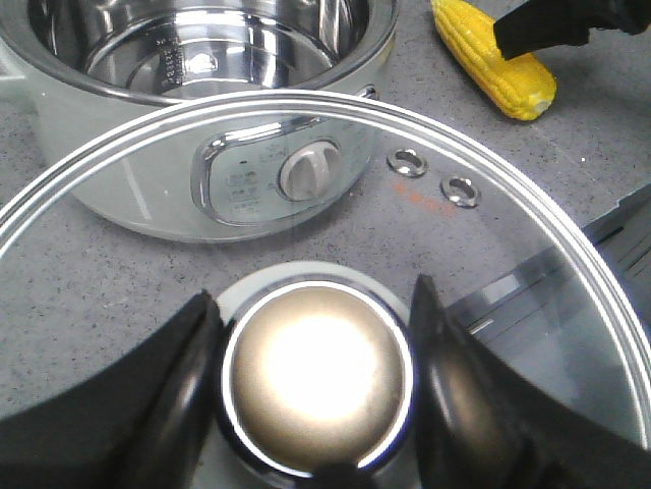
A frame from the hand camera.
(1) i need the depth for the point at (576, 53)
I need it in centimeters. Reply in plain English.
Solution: The depth of the point at (576, 53) is 53.6 centimetres.
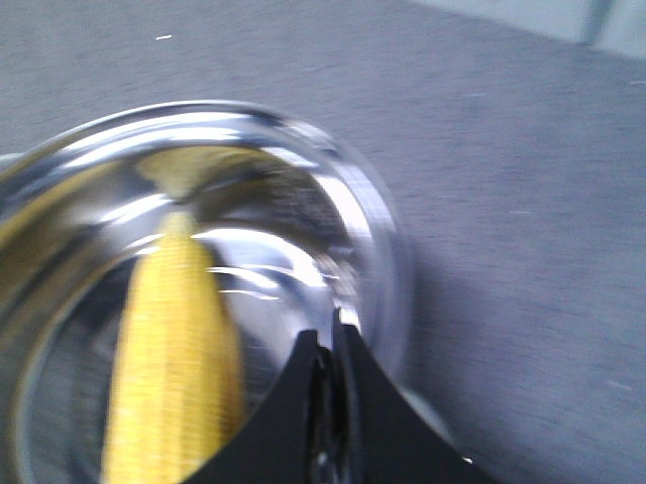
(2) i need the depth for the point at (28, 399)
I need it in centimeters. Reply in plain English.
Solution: The depth of the point at (28, 399) is 29.7 centimetres.
